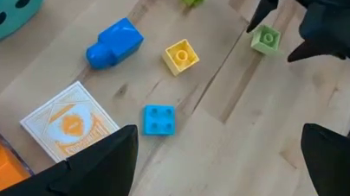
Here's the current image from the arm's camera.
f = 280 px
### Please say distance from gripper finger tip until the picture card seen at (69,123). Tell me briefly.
Around 213 mm to the picture card seen at (69,123).

